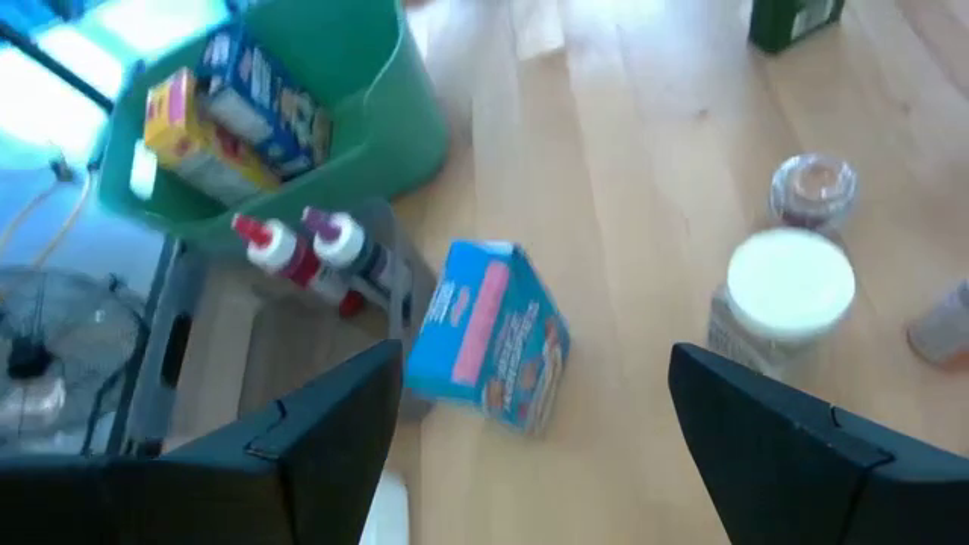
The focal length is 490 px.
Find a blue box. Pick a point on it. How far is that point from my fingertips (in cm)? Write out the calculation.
Where the fingertips would meet: at (534, 363), depth ≈ 11.0 cm
Blue box: at (492, 336), depth ≈ 21.5 cm
Ahead = object depth - fingertip depth = 21.5 - 11.0 = 10.5 cm
Right of the fingertips ≈ -0.8 cm
Down from the fingertips ≈ 0.7 cm
Distance = √(ahead² + right² + down²) = √(10.5² + (-0.8)² + 0.7²) = 10.6 cm
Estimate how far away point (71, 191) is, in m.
2.343
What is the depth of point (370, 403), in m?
0.085
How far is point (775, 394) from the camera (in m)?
0.078
